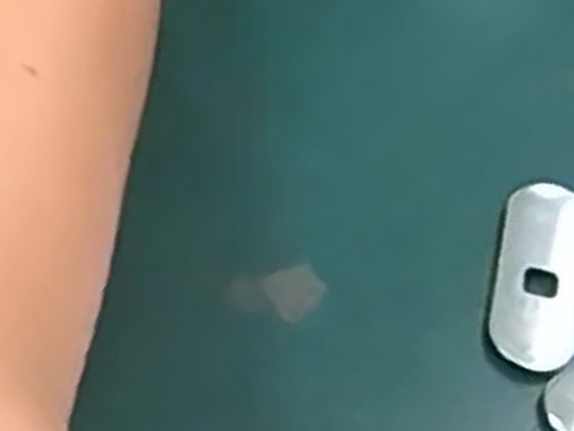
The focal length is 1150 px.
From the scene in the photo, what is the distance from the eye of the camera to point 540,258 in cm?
27.1

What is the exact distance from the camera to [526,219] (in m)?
0.280

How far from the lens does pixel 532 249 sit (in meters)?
0.272

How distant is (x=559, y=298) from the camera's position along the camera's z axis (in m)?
0.267

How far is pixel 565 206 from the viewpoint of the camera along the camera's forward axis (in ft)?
0.926

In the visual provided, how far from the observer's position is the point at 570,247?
27.7cm

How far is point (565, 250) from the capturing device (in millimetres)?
277

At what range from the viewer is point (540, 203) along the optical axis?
0.283 metres
